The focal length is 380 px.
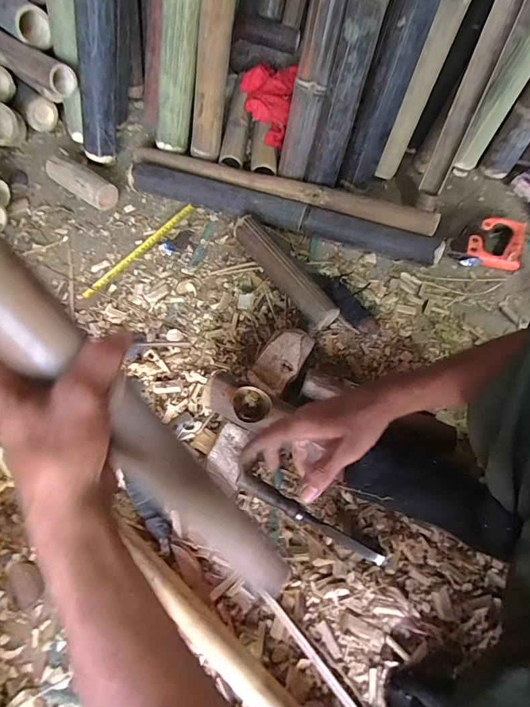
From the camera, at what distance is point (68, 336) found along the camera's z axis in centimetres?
26.3

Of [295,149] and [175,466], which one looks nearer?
[175,466]

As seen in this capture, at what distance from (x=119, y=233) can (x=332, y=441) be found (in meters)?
0.65

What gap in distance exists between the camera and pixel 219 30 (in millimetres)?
690

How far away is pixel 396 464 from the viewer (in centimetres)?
50.1

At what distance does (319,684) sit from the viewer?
0.50m

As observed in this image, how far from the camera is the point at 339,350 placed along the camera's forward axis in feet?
2.29

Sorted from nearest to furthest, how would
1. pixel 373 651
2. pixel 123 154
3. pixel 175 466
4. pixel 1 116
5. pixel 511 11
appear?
1. pixel 175 466
2. pixel 373 651
3. pixel 511 11
4. pixel 1 116
5. pixel 123 154

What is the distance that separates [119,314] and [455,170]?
2.607ft

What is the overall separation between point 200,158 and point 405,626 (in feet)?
3.03

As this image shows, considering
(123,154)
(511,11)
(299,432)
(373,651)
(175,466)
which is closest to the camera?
(175,466)

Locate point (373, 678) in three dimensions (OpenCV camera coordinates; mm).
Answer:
(145, 434, 505)

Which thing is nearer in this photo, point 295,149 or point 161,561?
point 161,561

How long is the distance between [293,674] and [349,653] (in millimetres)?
80

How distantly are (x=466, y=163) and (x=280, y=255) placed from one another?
51.3 cm

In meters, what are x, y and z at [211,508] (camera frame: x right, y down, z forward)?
(-0.050, 0.144, 0.352)

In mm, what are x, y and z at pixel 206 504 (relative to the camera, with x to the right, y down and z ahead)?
(-54, 139, 350)

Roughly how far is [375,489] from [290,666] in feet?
0.87

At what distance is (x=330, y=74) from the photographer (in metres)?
0.67

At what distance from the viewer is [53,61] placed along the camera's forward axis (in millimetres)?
708

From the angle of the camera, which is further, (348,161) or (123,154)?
(123,154)

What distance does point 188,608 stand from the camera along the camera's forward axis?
1.647ft

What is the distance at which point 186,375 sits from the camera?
2.173ft
